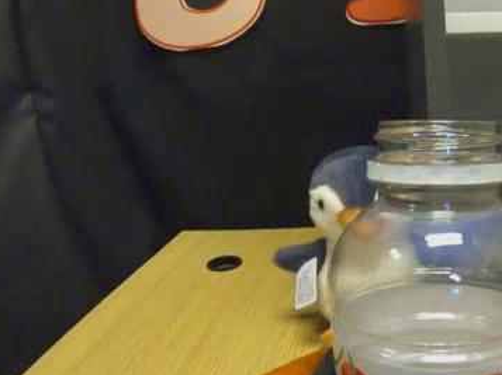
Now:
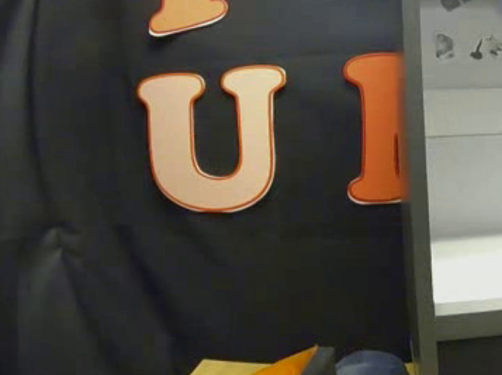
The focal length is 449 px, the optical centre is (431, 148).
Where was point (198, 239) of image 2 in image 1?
[182, 86]
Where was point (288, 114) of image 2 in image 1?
out of view
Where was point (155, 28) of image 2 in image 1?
out of view
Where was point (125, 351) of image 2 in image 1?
[101, 231]
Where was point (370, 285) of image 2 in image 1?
[370, 126]
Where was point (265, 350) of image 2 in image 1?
[251, 214]
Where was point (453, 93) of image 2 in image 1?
out of view
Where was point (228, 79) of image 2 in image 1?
out of view
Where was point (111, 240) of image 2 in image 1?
[91, 103]
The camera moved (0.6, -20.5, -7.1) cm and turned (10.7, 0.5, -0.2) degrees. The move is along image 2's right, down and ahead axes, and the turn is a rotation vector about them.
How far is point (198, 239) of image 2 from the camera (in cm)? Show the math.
Same point in image 1: (182, 86)
Lens distortion: too large to triangulate
Estimated depth ≈ 80.3 cm
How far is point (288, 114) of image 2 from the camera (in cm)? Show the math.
Same point in image 1: out of view, so can't triangulate
Estimated depth ≈ 82.3 cm
